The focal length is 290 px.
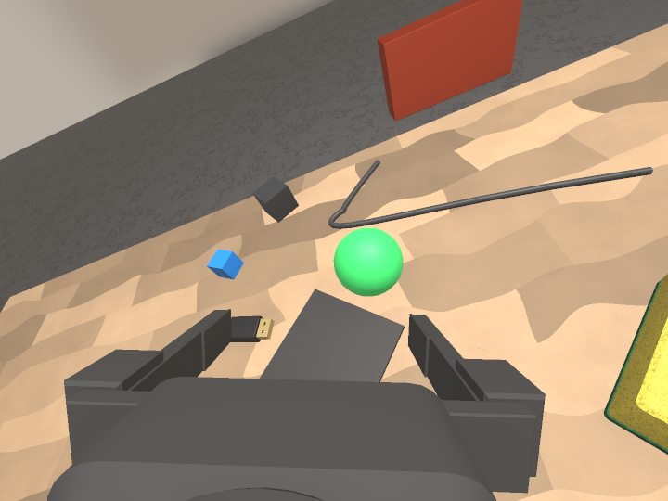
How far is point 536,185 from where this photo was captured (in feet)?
0.868

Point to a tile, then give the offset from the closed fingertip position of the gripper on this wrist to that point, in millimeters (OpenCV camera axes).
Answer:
(335,343), offset (9, 33, 74)

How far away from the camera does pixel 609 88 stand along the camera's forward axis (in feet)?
1.008

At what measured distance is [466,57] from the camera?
1.456 meters

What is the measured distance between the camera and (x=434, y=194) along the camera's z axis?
296 millimetres

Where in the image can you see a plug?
(250, 328)

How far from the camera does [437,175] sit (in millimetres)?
310

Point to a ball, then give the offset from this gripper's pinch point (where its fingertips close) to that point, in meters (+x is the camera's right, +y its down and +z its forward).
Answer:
(368, 262), offset (0.033, -0.034, 0.052)

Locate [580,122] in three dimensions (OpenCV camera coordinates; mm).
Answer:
(251, -130, 292)

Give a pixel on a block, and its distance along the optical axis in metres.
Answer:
[225, 263], 0.299 metres

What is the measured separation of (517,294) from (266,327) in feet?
0.666

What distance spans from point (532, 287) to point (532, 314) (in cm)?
2.3

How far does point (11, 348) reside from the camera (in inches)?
14.21

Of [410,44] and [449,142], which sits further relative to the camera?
[410,44]

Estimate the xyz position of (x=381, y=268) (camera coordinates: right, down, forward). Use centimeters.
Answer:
(3.5, 1.3, 21.0)

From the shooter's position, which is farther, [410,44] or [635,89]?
[410,44]

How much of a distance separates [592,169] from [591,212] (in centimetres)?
5.3

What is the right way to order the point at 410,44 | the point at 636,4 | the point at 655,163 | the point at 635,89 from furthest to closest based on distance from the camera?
the point at 636,4, the point at 410,44, the point at 635,89, the point at 655,163

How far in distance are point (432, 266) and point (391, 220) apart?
0.219ft

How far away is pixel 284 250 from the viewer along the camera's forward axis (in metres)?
0.315

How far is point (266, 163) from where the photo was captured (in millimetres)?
1799
